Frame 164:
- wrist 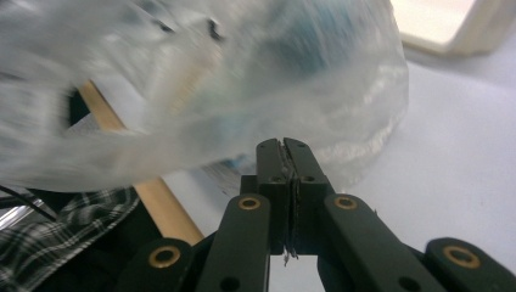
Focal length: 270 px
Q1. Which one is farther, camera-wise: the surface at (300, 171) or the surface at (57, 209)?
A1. The surface at (57, 209).

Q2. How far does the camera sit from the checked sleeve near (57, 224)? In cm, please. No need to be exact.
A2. 34 cm.

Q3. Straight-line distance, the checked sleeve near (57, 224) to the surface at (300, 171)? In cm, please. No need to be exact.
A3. 38 cm.

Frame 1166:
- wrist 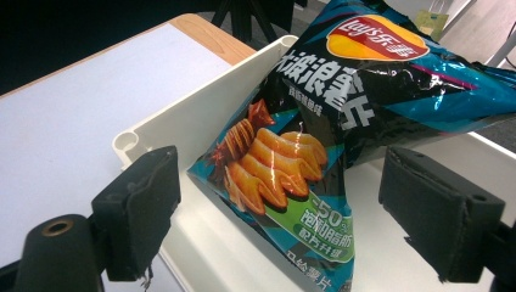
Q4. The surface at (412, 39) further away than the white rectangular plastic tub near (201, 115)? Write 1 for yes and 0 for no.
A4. 0

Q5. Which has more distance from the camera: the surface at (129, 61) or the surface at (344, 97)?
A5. The surface at (129, 61).

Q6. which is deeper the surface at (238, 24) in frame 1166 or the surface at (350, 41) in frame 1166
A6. The surface at (238, 24) in frame 1166.

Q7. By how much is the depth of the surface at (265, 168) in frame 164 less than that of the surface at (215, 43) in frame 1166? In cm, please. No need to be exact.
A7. 33 cm.

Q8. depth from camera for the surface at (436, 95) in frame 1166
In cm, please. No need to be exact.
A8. 14 cm.

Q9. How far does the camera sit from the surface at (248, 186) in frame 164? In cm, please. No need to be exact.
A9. 9 cm.

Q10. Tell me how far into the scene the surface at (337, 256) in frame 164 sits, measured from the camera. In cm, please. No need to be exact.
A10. 6 cm.

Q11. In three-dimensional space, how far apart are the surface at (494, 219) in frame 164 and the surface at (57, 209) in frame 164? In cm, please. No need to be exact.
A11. 67 cm.

